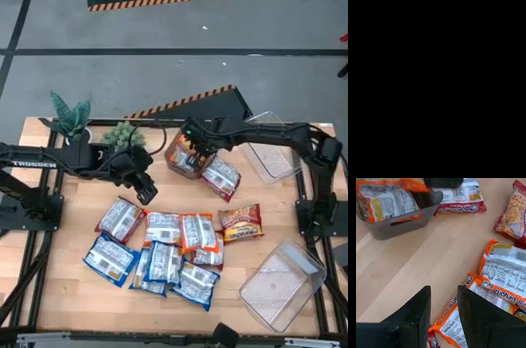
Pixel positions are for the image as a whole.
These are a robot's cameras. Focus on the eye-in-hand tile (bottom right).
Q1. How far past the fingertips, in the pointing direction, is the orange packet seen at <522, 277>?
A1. 14.1cm

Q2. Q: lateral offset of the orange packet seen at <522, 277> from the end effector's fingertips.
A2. 15.0cm right

